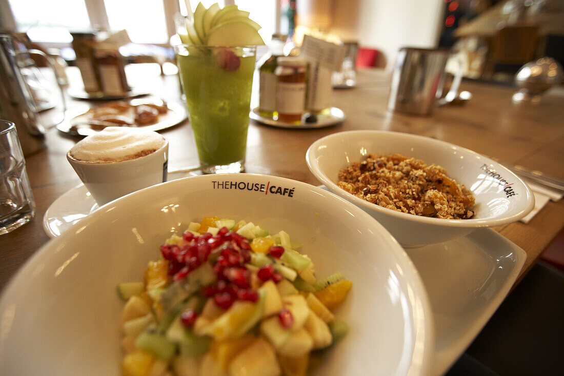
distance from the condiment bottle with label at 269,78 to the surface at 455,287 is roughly 40.7 centimeters
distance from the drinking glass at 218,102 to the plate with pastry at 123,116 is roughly 28.1 centimeters
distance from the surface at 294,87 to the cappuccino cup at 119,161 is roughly 30.6 centimeters
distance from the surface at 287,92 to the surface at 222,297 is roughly 40.0 centimeters
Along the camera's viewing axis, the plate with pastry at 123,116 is 57.5 centimeters out.
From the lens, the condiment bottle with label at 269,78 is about 55.0 centimeters away.
